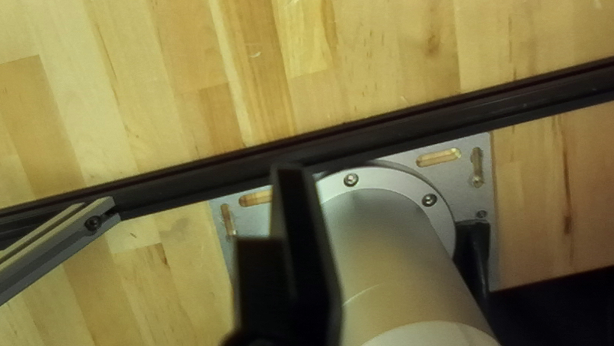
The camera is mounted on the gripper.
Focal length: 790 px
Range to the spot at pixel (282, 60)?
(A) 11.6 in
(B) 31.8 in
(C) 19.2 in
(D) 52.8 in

(C) 19.2 in

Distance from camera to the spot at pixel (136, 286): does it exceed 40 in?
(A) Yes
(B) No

(B) No

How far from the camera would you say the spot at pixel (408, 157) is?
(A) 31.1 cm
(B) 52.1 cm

(B) 52.1 cm

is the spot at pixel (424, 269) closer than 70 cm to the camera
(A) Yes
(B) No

(A) Yes

